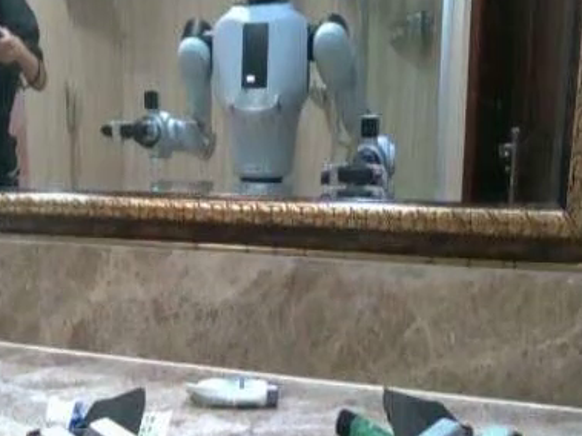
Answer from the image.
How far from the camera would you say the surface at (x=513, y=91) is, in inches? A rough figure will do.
66

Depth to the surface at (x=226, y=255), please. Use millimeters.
656

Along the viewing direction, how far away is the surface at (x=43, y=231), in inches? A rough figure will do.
27

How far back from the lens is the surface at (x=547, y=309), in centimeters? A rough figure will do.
60

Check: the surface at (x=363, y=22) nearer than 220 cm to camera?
no

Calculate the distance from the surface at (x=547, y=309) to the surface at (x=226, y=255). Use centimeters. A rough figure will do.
38

